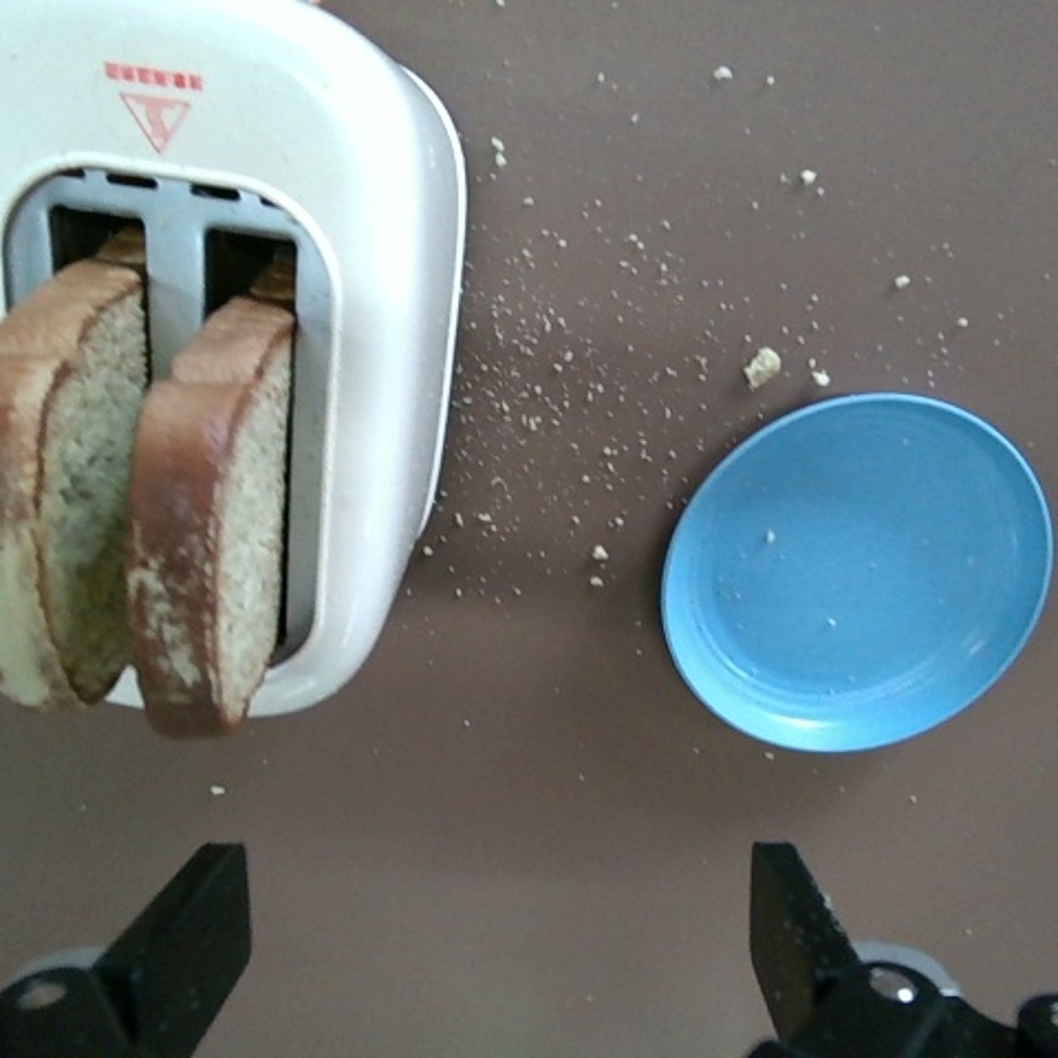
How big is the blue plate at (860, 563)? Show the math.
Physical size ≈ 19.4 cm
Opposite edges: (666, 573), (1050, 573)
Size in the image = 1050 − 666 = 384 px
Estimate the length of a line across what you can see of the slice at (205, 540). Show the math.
Physical size ≈ 10.9 cm
Opposite edges: (197, 734), (216, 311)
Size in the image = √((216 − 197)² + (734 − 311)²) = 423 px
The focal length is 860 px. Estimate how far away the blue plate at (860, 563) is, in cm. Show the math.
Depth = focal length × physical size / size in the image = 860 × 19.4 / 384 = 43.4 cm
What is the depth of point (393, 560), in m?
0.290
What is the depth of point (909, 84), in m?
0.366
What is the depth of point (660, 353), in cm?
40.5
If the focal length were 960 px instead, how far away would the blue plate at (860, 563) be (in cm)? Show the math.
Depth = focal length × physical size / size in the image = 960 × 19.4 / 384 = 48.5 cm
